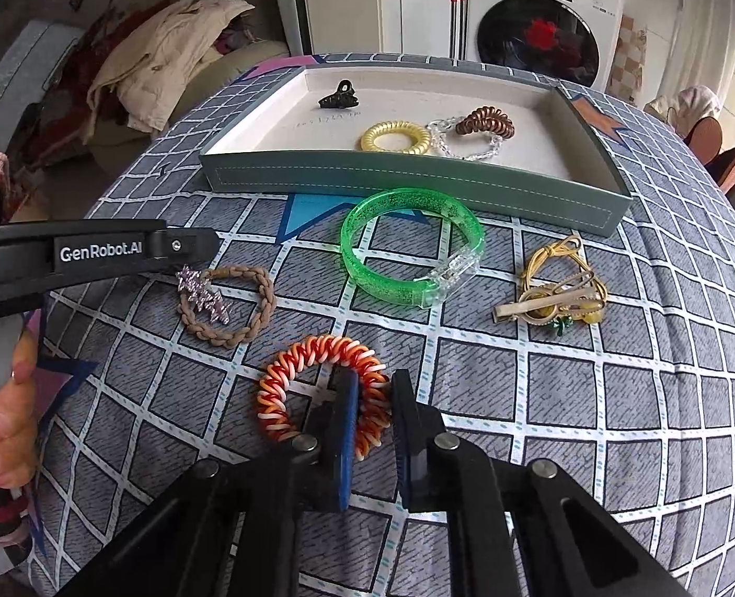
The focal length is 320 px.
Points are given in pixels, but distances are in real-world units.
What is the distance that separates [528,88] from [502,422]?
1.103 ft

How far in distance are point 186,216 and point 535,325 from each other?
0.776 ft

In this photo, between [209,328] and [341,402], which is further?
[209,328]

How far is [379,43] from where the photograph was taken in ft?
2.692

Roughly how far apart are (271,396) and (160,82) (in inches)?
44.14

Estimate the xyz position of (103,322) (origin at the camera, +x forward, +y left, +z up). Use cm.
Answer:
(15.9, 17.4, -1.5)

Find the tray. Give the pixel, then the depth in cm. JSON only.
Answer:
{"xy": [411, 181], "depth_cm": 17.7}

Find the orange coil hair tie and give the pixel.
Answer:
[297,367]

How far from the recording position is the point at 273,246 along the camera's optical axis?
179mm

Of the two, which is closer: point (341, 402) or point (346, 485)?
point (346, 485)

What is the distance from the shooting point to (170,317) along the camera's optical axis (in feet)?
0.516

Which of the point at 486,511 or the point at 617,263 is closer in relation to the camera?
the point at 486,511

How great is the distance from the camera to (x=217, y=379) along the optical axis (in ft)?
0.445

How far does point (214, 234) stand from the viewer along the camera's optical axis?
0.547 ft

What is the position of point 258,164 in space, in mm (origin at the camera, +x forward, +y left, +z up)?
(187, 70, 86)

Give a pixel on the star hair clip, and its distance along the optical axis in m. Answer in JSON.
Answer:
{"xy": [203, 291], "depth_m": 0.161}

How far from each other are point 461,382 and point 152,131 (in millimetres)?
1179

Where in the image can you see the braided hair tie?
(229, 304)

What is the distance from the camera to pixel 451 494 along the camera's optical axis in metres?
0.062

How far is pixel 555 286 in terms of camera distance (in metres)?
0.136

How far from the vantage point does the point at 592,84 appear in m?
0.823
